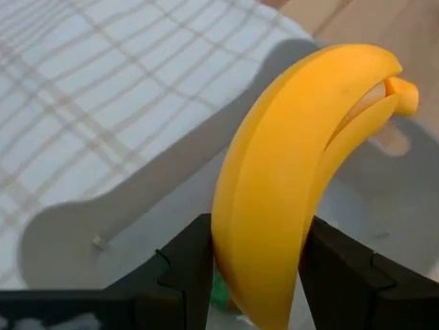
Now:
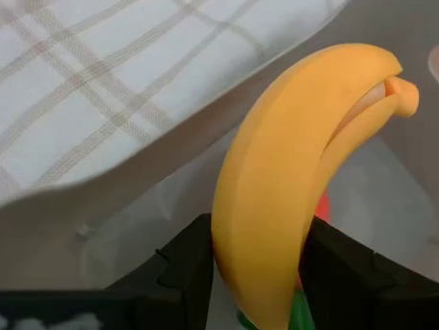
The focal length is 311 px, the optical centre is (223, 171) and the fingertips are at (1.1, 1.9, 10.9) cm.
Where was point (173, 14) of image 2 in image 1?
[158, 95]
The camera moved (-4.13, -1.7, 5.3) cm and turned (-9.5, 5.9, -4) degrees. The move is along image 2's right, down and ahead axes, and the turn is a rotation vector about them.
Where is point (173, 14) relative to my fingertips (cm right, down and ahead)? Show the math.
Same point in image 1: (158, 95)
Lens distortion: small
With the camera's turn undone = (158, 95) rotated by (9.5, -5.9, 4) degrees = (127, 28)
Disparity in x = 127 − 173 = -46 px
Pixels from centre = 127 − 223 = -96 px
Depth = (focal length × move right − pixels from centre × move ahead) ÷ disparity = (311 × (-4.13) − (-96) × 5.3) ÷ (-46) = (-1284.43 − (-508.8)) ÷ (-46) = -775.63 ÷ (-46) = 16.9 cm
Right of the camera = (x − centre x) × depth ÷ focal length = (173 − 223) × 16.9 ÷ 311 = -2.7 cm
Down from the camera = (y − centre y) × depth ÷ focal length = (14 − 171) × 16.9 ÷ 311 = -8.5 cm
From the fingertips = (right, down, depth) − fingertips = (-2.7, -8.5, 16.9) − (1.1, 1.9, 10.9) = (-3.8, -10.4, 6.0) cm
Is that point where the fingertips would close? no
